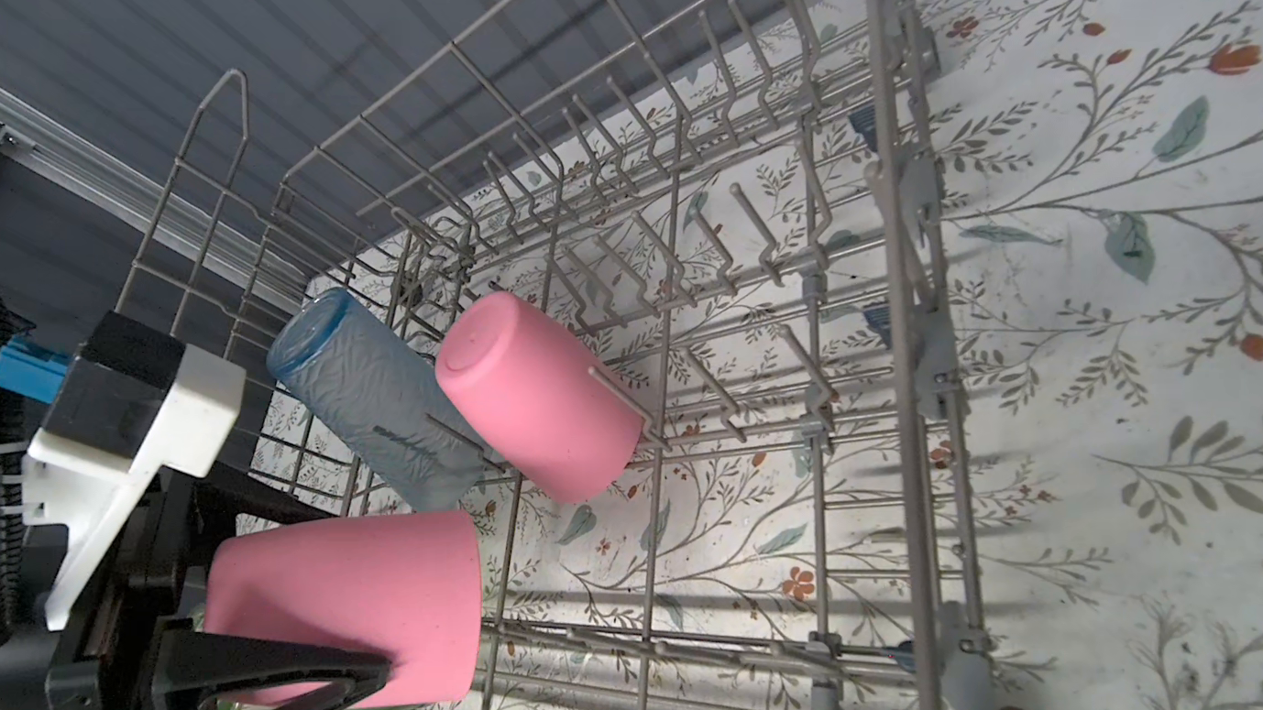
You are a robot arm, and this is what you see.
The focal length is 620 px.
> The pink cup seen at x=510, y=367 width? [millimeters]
68 mm
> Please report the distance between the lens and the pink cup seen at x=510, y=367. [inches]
11.9 in
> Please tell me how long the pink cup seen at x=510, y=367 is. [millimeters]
119 mm
